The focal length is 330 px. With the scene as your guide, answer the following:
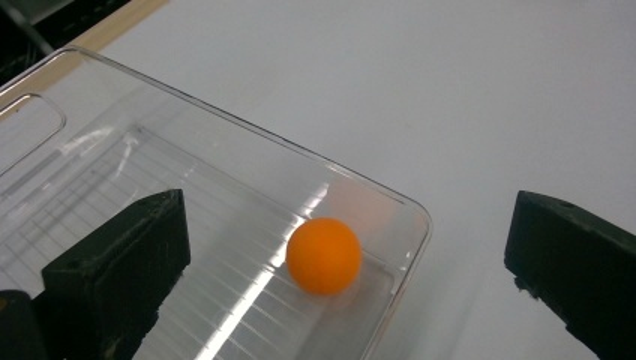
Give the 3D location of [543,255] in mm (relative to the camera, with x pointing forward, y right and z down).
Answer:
(77, 54, 18)

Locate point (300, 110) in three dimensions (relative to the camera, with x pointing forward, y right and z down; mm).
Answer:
(274, -15, -59)

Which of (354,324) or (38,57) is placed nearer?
(354,324)

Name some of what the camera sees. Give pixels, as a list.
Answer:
- clear plastic bin (225, 135)

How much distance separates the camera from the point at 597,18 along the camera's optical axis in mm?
295

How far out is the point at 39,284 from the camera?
0.213 m

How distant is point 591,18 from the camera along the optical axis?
0.972 feet

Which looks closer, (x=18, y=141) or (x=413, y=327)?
(x=413, y=327)

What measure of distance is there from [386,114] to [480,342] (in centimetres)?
16.8

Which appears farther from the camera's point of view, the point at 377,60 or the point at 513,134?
the point at 377,60

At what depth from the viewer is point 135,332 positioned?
0.210 ft

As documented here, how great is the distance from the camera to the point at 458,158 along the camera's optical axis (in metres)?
0.233

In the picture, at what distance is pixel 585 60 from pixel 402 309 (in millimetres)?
261

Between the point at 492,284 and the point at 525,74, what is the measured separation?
18.5cm

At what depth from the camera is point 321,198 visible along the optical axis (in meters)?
0.225

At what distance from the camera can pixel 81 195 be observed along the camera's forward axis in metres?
0.248

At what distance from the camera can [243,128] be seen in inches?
6.54
